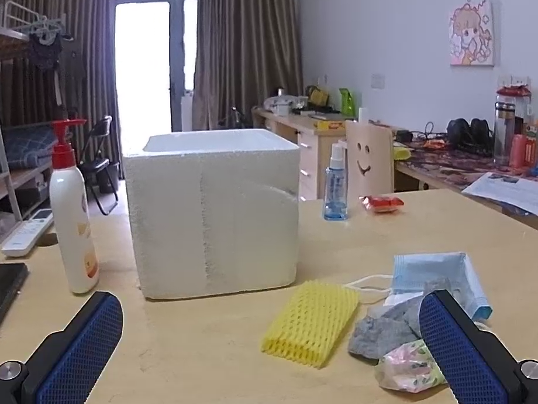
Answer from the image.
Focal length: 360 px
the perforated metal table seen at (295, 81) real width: not found
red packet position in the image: (380, 202)
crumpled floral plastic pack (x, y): (407, 366)
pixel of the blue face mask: (436, 269)
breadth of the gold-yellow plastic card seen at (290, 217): not in view
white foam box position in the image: (214, 211)
